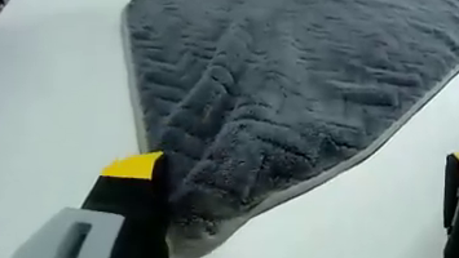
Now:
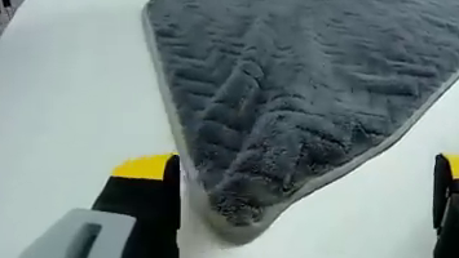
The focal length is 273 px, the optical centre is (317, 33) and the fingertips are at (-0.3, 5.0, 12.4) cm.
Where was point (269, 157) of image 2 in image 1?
[225, 168]
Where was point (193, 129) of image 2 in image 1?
[156, 135]
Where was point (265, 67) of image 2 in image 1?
[237, 73]
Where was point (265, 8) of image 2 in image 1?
[243, 11]
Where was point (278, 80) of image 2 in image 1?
[247, 87]
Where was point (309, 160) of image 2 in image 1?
[272, 173]
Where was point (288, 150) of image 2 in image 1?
[247, 162]
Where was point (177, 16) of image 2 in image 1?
[153, 18]
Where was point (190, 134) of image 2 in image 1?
[153, 140]
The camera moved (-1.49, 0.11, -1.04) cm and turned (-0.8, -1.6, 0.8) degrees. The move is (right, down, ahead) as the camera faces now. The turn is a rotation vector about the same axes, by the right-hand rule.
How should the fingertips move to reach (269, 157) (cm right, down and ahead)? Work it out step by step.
Same point in image 1: (225, 168)
Lens distortion: too large to triangulate
Depth ≈ 12.6 cm
Right of the camera ≈ -2.4 cm
Down from the camera ≈ 6.2 cm
From the fingertips = (right, down, depth) - fingertips = (-2.4, 6.2, 12.6) - (-0.3, 5.0, 12.4) = (-2.1, 1.2, 0.2) cm
Would closing now pinch that exact spot? maybe
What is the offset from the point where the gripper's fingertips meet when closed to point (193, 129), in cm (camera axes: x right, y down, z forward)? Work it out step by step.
Same point in image 1: (156, 135)
Lens distortion: too large to triangulate
Depth ≈ 14.7 cm
Right of the camera ≈ -7.5 cm
Down from the camera ≈ 5.9 cm
From the fingertips = (right, down, depth) - fingertips = (-7.5, 5.9, 14.7) - (-0.3, 5.0, 12.4) = (-7.2, 0.9, 2.3) cm
Would closing now pinch that exact spot? no
